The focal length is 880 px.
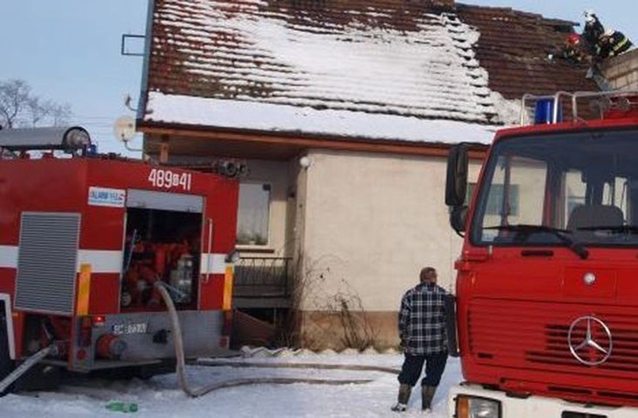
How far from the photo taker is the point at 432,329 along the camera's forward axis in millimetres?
9227

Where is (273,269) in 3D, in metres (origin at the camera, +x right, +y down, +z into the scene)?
(-0.81, 1.09, 15.84)

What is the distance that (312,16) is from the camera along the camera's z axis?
60.0ft

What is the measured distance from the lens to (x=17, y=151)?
33.9 feet

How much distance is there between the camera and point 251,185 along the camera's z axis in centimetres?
1662

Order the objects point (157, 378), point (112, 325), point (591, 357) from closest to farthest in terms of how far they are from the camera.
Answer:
point (591, 357) < point (112, 325) < point (157, 378)

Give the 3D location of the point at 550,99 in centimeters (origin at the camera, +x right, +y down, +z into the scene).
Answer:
(163, -77, 624)

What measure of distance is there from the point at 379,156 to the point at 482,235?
9277 millimetres

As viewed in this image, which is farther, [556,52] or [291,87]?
[556,52]

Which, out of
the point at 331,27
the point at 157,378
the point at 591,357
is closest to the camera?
the point at 591,357

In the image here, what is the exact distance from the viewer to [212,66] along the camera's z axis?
15922 mm

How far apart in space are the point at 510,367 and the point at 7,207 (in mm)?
6295

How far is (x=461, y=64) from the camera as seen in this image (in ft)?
59.0

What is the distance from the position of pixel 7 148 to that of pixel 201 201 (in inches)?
93.0

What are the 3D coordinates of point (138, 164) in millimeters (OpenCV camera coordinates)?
(-1938, -481, 9484)

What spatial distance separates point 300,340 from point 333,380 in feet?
11.1

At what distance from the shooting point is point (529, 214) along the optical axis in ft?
19.1

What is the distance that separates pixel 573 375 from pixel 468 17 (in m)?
15.6

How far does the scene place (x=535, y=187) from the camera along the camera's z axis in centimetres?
598

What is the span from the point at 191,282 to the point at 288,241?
5.92 meters

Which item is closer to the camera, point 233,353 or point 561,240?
point 561,240

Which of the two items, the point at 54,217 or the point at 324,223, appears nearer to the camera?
the point at 54,217

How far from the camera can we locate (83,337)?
891 cm
